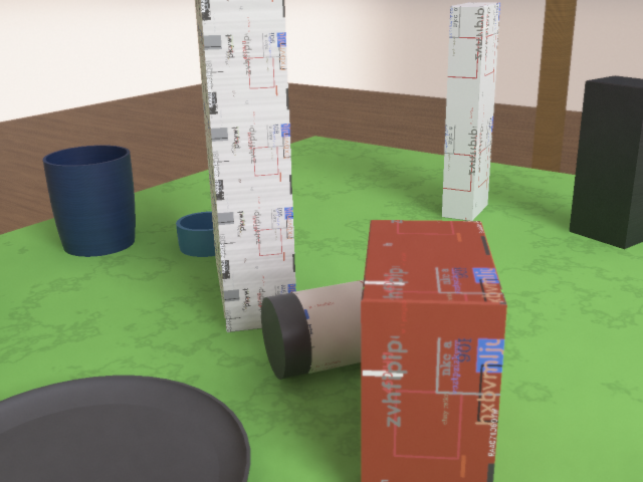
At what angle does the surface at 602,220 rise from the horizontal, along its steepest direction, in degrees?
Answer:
90
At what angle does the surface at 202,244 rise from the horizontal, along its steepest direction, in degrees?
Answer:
88
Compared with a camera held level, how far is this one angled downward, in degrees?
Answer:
21
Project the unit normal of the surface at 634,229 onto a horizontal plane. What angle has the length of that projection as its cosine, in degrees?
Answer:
0
